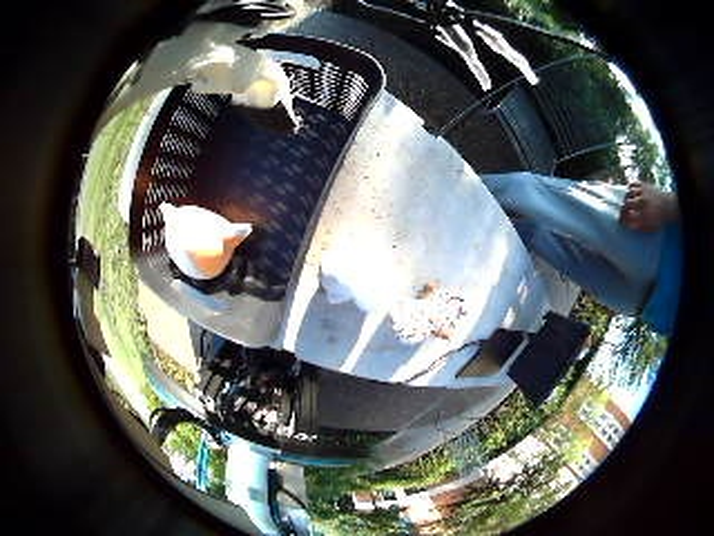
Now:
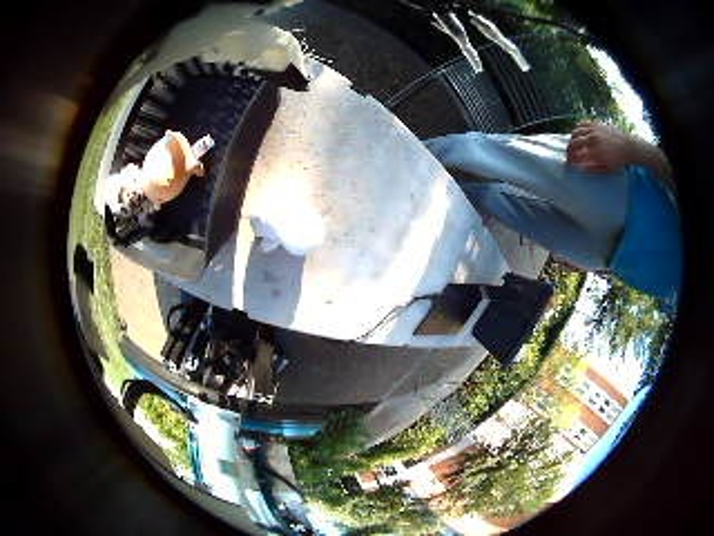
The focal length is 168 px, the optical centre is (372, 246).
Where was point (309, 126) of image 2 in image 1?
[381, 169]
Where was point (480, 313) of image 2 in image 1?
[518, 354]
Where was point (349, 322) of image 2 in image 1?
[400, 367]
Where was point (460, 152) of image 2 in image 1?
[517, 194]
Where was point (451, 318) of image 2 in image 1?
[492, 360]
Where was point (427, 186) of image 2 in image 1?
[490, 235]
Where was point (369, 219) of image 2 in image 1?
[436, 273]
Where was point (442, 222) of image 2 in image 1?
[500, 270]
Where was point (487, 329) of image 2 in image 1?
[521, 368]
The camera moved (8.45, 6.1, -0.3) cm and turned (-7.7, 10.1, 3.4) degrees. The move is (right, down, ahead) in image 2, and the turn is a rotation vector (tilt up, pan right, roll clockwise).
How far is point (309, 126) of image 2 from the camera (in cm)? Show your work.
Match in image 1: (381, 169)
Lens distortion: too large to triangulate
Depth ≈ 26.9 cm
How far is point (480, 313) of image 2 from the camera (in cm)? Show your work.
Match in image 1: (518, 354)
Lens distortion: too large to triangulate
Depth ≈ 83.0 cm
